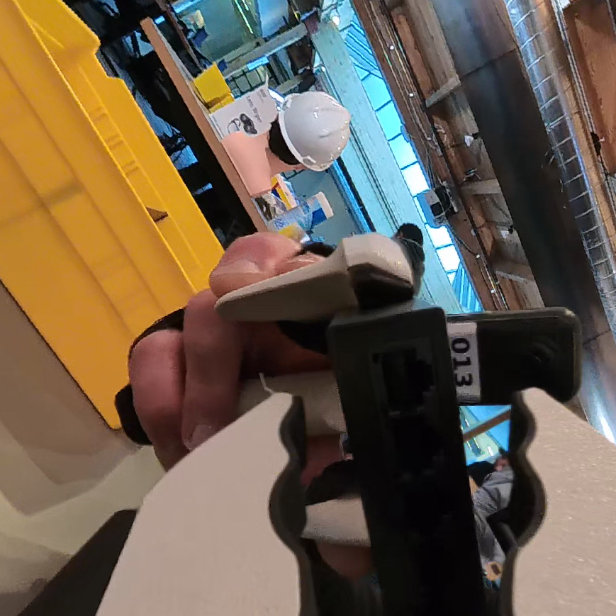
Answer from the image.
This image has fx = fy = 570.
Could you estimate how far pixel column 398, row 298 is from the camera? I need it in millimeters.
About 154 millimeters.
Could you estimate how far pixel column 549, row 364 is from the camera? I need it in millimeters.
About 248 millimeters.
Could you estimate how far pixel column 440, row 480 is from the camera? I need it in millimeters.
About 114 millimeters.
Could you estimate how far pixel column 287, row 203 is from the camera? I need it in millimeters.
About 2972 millimeters.
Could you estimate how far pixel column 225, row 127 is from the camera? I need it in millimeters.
About 2167 millimeters.
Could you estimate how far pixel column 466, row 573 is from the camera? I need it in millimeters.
About 115 millimeters.
